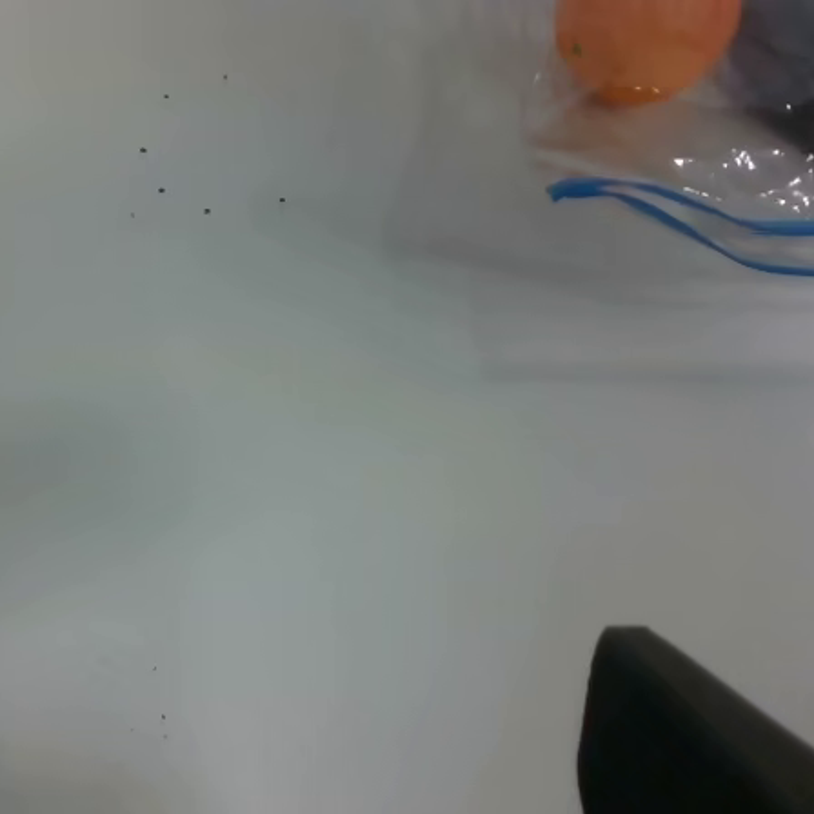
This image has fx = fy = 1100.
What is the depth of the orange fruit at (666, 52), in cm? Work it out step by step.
Physical span: about 7.4 cm
Opposite edges: (558, 52), (725, 52)
Span in pixels = 725 - 558 = 167 px
Distance from the camera = focal length * physical span / span in pixels = 1100 * 7.4 / 167 = 48.7 cm
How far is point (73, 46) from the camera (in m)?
0.50
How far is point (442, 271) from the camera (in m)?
0.47
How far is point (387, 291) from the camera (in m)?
0.47
